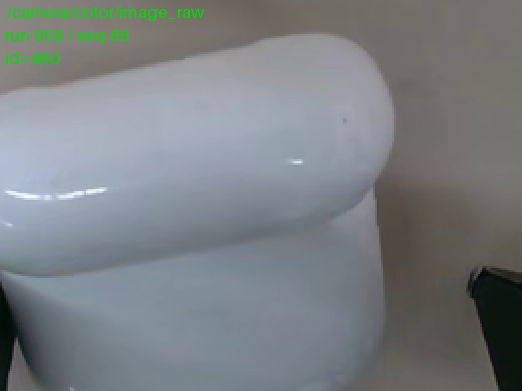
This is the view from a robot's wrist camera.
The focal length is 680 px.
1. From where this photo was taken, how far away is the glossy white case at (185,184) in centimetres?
7.3
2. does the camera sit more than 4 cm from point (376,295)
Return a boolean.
True
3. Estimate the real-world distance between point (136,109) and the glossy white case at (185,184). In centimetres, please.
1.0
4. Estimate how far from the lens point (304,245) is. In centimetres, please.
8.3
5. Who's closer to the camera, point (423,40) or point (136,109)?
point (136,109)
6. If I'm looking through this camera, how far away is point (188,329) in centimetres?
8.5
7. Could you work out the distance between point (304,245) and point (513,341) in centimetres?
3.2
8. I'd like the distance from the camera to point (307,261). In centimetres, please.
8.4
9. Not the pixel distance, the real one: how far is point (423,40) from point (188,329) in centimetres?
5.1
